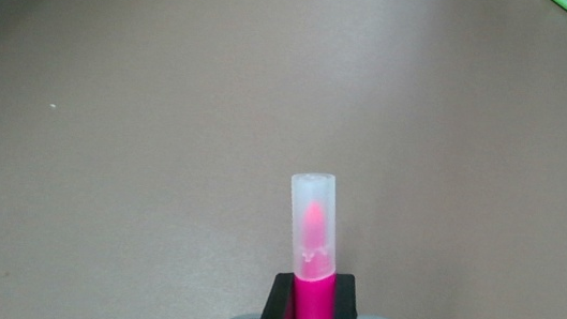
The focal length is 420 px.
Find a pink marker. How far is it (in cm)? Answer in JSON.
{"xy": [311, 188], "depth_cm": 13.9}
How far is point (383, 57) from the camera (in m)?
0.394
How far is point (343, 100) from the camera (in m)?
0.361
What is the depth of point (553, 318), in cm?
29.2
